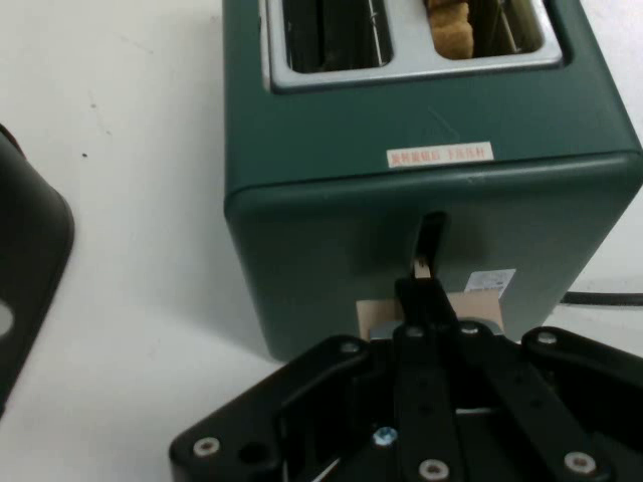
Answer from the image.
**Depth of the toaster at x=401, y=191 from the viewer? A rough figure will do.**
about 18 centimeters

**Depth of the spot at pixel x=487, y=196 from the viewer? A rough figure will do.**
about 18 centimeters

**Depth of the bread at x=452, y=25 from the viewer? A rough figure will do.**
about 22 centimeters

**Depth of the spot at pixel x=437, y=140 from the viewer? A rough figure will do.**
about 18 centimeters

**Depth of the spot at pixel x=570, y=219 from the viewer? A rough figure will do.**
about 20 centimeters

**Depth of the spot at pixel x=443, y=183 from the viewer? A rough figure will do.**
about 18 centimeters

